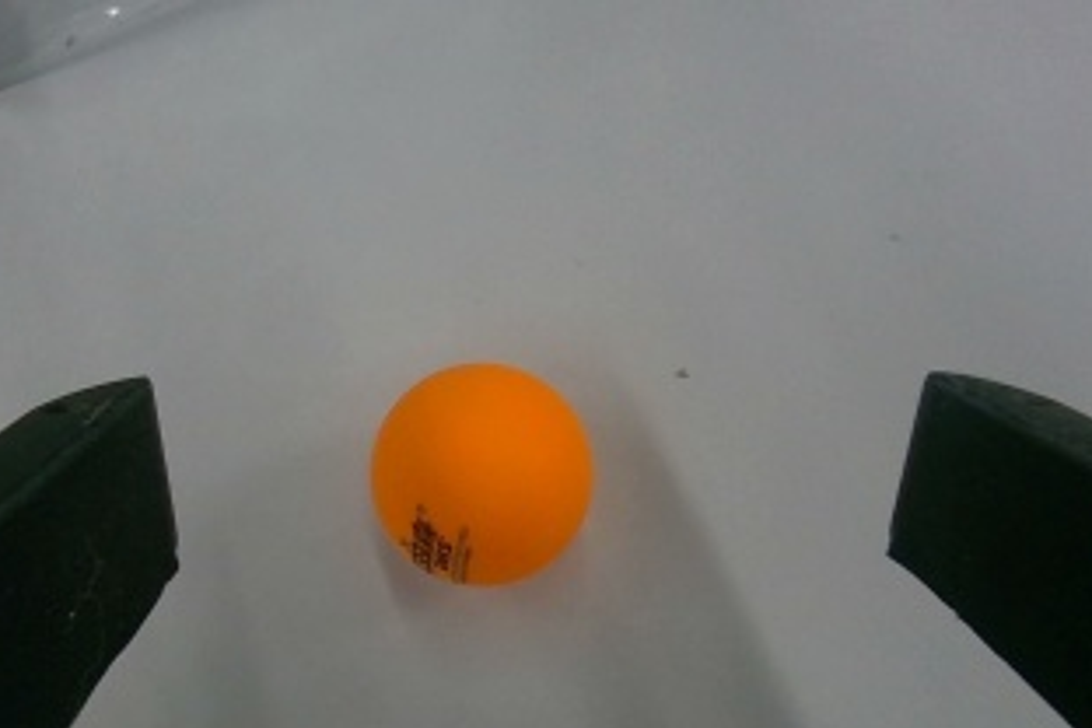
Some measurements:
Let's figure out how wide the orange ball is.
A) 3.9 centimetres
B) 2.5 centimetres
C) 5.9 centimetres
A)
